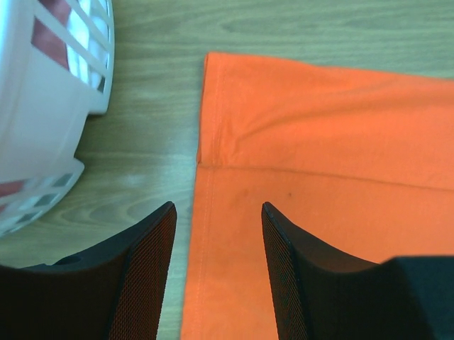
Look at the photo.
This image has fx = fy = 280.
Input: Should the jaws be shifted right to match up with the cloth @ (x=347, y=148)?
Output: Yes
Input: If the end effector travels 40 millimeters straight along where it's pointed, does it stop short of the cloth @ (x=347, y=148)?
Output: Yes
